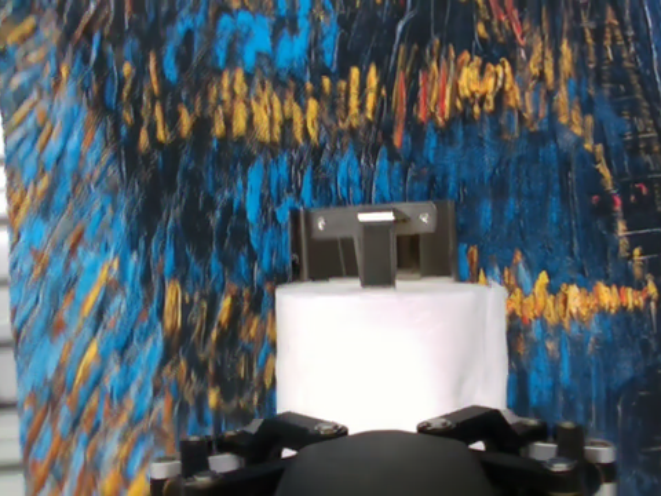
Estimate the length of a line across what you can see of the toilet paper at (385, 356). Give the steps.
Real size ≈ 11.1 cm
Edge pixels: (277, 356), (506, 356)
Apparent size = 506 - 277 = 229 px
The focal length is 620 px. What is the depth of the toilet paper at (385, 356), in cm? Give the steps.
Distance = focal length * real size / apparent size = 620 * 11.1 / 229 = 30.1 cm
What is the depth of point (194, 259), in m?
0.395
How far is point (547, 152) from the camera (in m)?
0.386
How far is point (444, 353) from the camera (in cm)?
27.9
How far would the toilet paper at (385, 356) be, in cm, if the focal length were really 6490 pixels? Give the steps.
Distance = focal length * real size / apparent size = 6490 * 11.1 / 229 = 314.6 cm
